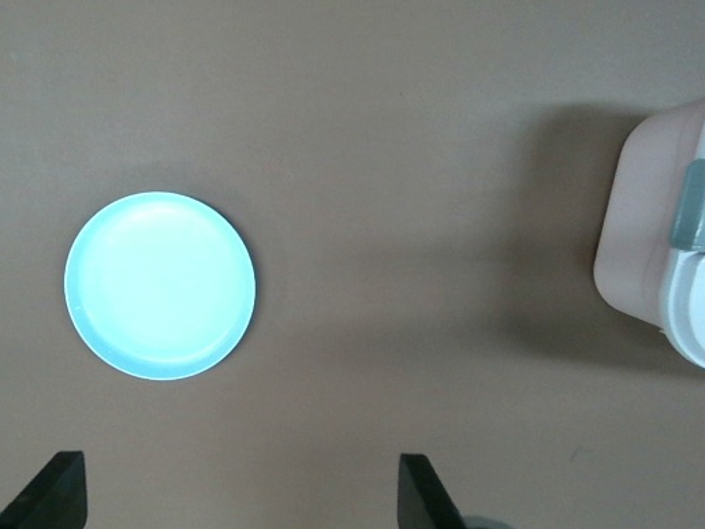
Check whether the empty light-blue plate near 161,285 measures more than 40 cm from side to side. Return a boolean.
False

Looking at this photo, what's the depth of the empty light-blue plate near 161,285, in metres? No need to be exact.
Its depth is about 0.53 m.

